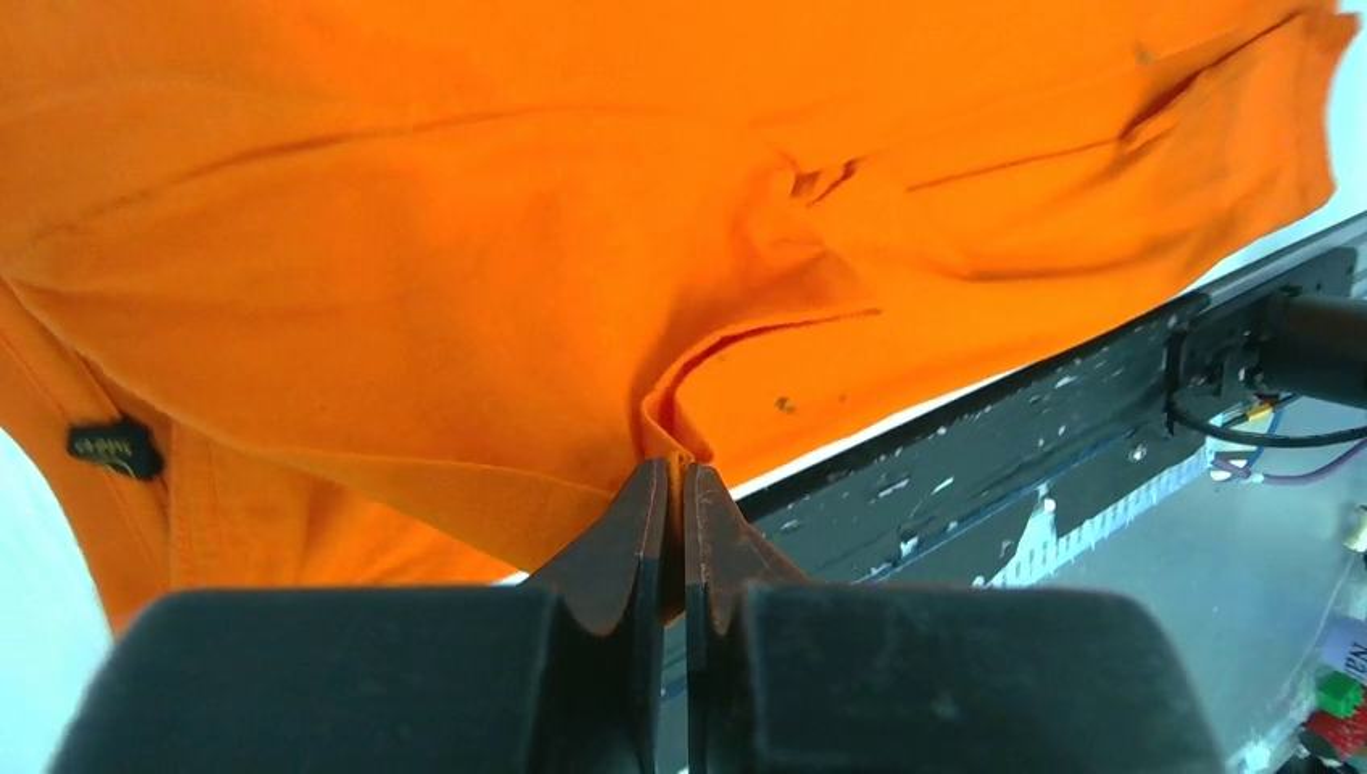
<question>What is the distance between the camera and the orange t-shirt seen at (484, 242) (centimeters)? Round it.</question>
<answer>20 centimeters.</answer>
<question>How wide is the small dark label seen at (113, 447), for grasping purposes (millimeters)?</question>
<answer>13 millimeters.</answer>
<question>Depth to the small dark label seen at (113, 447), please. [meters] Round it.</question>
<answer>0.17 meters.</answer>
